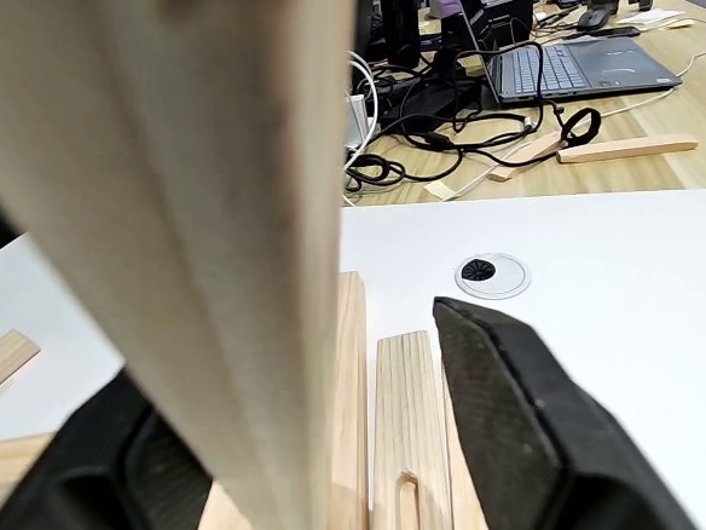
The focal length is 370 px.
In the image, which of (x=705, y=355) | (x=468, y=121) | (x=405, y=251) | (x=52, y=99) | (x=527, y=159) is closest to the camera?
(x=52, y=99)

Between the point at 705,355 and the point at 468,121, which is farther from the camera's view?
the point at 468,121

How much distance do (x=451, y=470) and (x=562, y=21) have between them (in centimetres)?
89.5

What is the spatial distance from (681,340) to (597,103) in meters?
0.356

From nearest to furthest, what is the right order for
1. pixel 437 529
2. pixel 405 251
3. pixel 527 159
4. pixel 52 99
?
pixel 52 99, pixel 437 529, pixel 405 251, pixel 527 159

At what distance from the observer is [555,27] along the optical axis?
2.379 feet

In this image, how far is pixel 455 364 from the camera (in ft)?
0.277

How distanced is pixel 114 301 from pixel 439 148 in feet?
1.536

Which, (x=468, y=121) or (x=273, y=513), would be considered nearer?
(x=273, y=513)

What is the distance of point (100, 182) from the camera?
38 mm

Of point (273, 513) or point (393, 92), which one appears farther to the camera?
point (393, 92)

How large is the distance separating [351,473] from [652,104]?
0.510 metres

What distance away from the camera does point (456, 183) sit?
15.21 inches

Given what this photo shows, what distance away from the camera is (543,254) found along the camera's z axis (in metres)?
0.281

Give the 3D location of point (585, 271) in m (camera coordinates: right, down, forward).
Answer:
(0.162, 0.005, 0.261)

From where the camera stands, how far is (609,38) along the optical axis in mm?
620

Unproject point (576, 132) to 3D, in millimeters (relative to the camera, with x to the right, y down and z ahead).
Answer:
(244, -144, 417)

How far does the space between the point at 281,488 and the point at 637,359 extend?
22.4 centimetres

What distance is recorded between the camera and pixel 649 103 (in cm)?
43.4

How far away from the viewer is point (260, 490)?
0.066 m

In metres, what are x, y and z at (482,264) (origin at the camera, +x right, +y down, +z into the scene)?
(0.100, 0.000, 0.286)

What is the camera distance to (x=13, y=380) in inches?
11.91

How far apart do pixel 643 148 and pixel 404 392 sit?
351 millimetres
